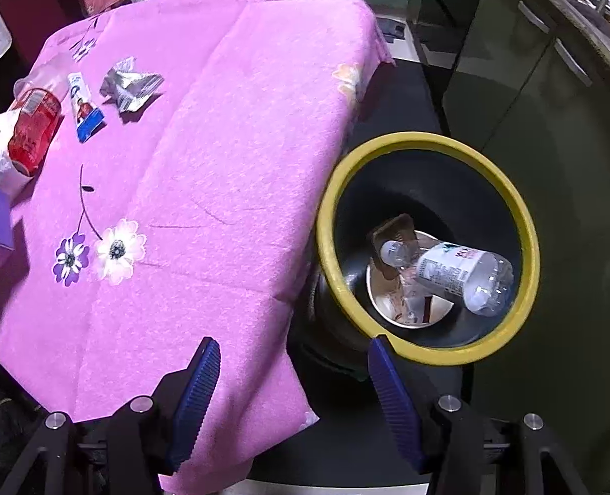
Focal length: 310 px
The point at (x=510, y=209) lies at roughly 287 mm from the camera.
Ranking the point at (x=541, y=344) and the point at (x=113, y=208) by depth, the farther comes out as the point at (x=541, y=344).
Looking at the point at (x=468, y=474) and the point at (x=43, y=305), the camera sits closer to the point at (x=468, y=474).
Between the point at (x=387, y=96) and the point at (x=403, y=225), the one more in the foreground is the point at (x=403, y=225).
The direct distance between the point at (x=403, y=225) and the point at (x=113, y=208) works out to 333 mm.
